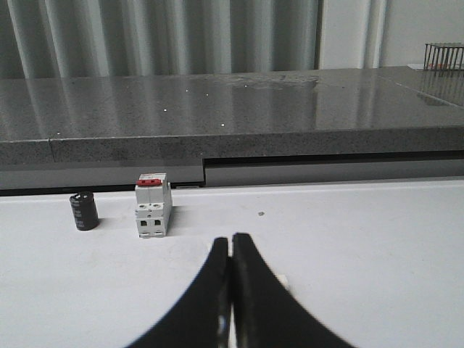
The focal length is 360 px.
**Question:** Hauling the breaker over to the black cylinder located at (83,203), which side of the breaker is the trailing side, left or right?
[a] right [b] left
**Answer:** a

**Question:** If a vertical line swept across the image from left to right, which would it hit last: the breaker or the black cylinder located at (83,203)?
[a] the breaker [b] the black cylinder
**Answer:** a

